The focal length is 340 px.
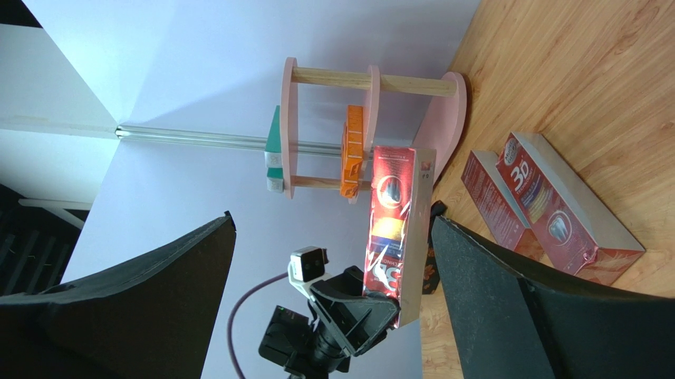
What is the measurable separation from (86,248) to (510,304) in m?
1.118

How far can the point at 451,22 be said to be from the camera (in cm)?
69.0

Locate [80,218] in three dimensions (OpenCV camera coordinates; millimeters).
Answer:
(-1636, 194, 2179)

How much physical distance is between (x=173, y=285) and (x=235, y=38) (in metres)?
0.779

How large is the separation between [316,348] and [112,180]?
0.885 metres

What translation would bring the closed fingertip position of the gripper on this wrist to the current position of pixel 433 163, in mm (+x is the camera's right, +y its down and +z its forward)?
(104, -42, 204)

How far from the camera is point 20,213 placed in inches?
76.95

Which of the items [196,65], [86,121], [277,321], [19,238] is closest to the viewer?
[277,321]

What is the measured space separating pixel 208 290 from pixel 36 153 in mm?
1762

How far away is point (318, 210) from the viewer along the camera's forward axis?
3.376ft

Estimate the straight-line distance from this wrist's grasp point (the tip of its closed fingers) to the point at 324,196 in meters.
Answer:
0.902

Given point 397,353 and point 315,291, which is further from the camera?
point 397,353

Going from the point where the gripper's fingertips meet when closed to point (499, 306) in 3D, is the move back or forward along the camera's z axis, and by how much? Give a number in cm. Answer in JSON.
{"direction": "back", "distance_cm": 6.2}

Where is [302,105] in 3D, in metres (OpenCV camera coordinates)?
(-0.085, -0.230, 0.938)

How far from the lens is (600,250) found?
11.10 inches

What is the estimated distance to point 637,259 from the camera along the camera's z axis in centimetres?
28.8

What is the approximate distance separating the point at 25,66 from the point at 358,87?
1493mm

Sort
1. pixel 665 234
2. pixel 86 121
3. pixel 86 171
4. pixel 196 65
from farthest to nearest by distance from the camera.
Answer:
pixel 86 171 → pixel 86 121 → pixel 196 65 → pixel 665 234

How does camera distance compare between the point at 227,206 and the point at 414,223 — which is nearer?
the point at 414,223

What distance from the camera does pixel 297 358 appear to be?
18.89 inches

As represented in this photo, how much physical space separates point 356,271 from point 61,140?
138.5 centimetres

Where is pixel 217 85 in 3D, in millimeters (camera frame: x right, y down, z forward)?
(-307, -273, 896)

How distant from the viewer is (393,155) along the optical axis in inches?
14.02

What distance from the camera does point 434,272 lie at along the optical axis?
0.721 m

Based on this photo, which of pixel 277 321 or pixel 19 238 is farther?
pixel 19 238

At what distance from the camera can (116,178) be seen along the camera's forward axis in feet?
3.358

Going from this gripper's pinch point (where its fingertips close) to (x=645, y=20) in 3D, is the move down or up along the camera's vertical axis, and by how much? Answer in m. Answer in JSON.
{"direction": "up", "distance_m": 0.166}
